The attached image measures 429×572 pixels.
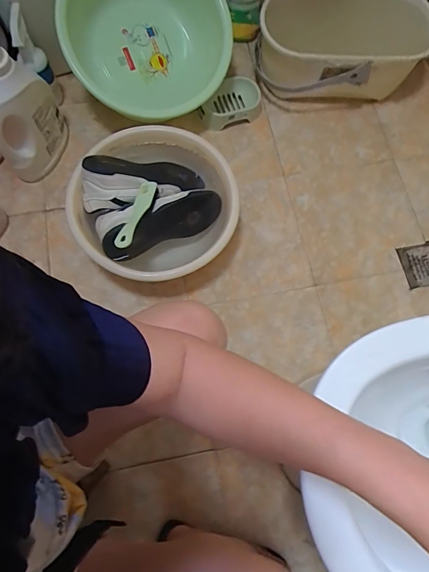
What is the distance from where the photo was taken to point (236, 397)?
0.324 meters

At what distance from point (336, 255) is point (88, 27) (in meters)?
0.760

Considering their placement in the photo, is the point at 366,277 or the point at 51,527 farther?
the point at 366,277

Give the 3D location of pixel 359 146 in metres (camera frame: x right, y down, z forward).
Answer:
(0.374, -0.360, 1.003)

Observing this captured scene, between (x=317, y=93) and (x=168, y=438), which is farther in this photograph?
(x=317, y=93)

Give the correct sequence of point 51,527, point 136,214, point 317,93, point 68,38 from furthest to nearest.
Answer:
point 317,93 > point 68,38 > point 136,214 > point 51,527

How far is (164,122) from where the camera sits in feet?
2.774

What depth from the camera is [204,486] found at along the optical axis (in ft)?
2.571

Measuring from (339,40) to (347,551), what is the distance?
1023 mm

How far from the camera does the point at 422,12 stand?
842 millimetres

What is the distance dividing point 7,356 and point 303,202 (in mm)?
796

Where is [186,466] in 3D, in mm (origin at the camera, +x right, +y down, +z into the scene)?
(-56, 355, 792)

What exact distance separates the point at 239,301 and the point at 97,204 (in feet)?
1.221

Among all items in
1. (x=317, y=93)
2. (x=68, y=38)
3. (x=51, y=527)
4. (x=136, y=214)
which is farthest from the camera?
(x=317, y=93)

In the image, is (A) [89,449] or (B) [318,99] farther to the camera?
(B) [318,99]

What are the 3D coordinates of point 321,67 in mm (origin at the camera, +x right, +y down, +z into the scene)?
(251, -511, 900)

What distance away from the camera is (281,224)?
0.955m

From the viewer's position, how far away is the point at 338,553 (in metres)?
0.433

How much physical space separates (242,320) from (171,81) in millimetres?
595

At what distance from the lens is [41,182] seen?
879 millimetres

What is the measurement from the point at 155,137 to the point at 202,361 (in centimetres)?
62.5

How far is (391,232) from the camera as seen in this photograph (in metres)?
0.950

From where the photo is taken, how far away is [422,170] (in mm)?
980
